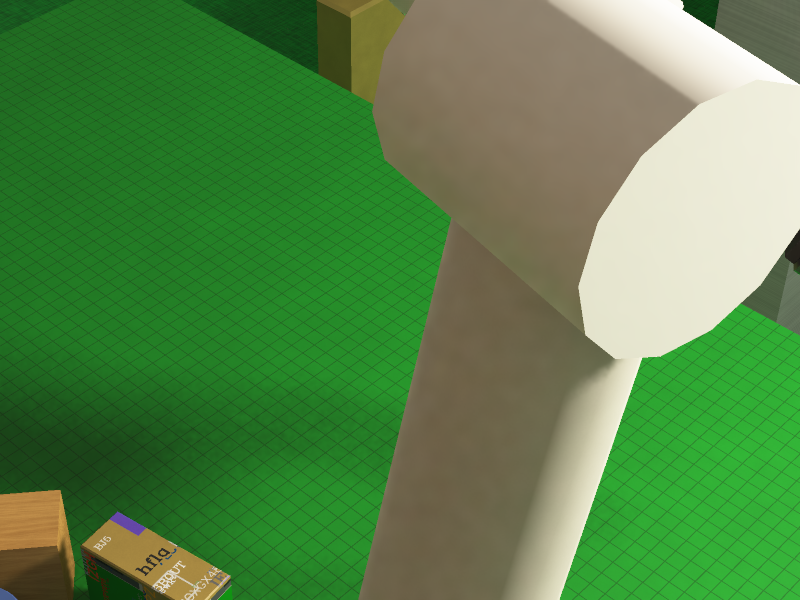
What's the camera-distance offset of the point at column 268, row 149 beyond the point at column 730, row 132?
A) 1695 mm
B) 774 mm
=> B
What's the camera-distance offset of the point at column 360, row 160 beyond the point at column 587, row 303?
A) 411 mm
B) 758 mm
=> B
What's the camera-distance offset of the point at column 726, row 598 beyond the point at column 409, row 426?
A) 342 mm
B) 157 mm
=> A
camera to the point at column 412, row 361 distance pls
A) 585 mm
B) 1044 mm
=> B
